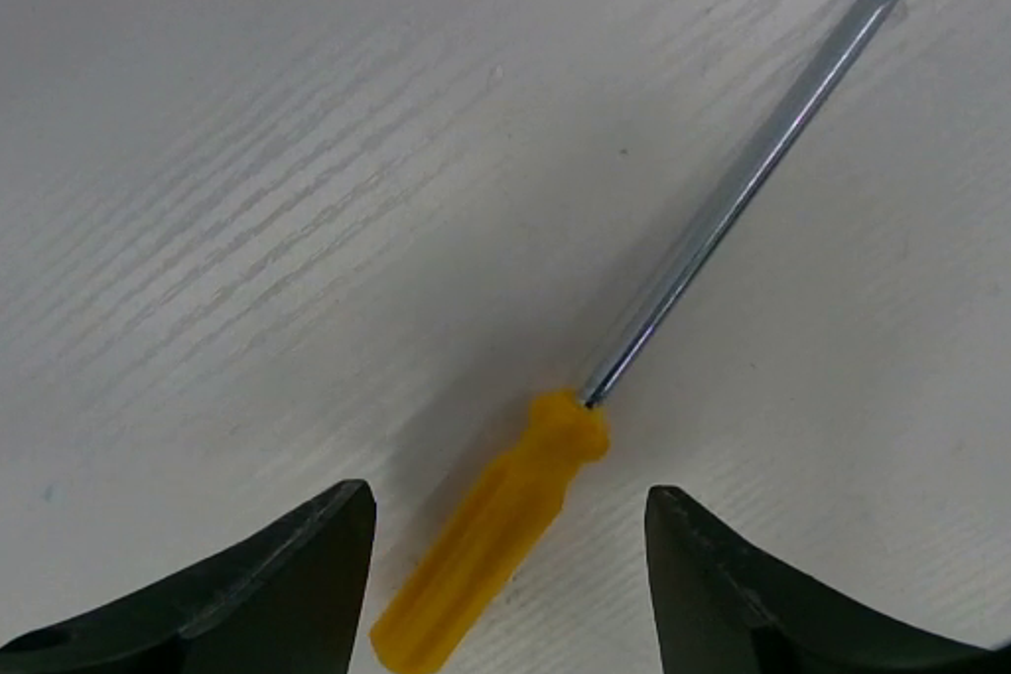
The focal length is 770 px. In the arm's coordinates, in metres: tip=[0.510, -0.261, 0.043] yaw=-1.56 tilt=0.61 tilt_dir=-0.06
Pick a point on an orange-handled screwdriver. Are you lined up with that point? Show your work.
Orange-handled screwdriver: pixel (485, 556)
Going straight down, the gripper lands at: (508, 498)
Gap right in the image ≈ -0.005 m
Gap up in the image ≈ -0.012 m
Image right, in the arm's axes = (cos(yaw), sin(yaw)) = (cos(-1.56), sin(-1.56)) = (0.011, -1.000)
Image up, in the arm's axes = (-sin(yaw), cos(yaw)) = (1.000, 0.011)
Move = gap right × image right + gap up × image up = -0.005 × (0.011, -1.000) + (-0.012) × (1.000, 0.011) = (-0.012, 0.005) m
Target = tip + move = (0.510, -0.261) + (-0.012, 0.005) = (0.498, -0.256) m
Length of the move = √((-0.012)² + 0.005²) = 0.013 m
Lined up (within 0.02 m)? 0.013 < 0.02, so yes
